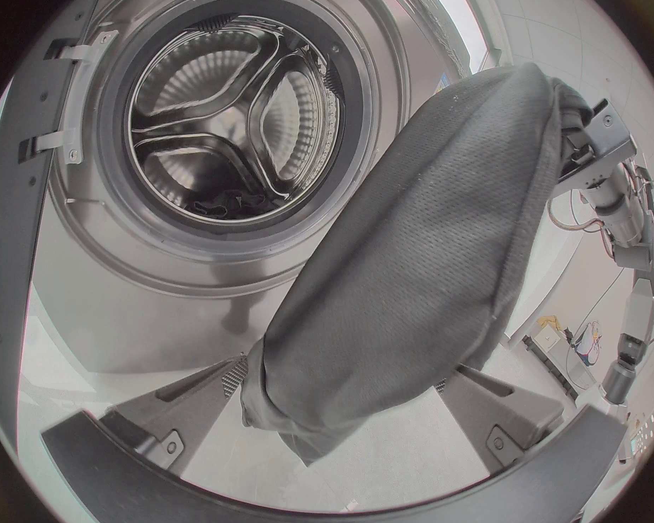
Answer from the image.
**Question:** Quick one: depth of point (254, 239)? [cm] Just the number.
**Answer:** 23.8

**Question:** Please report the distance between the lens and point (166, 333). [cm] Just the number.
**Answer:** 22.6

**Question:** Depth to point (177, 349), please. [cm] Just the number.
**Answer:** 25.4

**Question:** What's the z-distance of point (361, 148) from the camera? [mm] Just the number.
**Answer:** 232

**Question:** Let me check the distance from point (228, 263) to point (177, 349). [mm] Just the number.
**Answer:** 202

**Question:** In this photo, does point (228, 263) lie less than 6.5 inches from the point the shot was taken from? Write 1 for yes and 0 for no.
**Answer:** 0

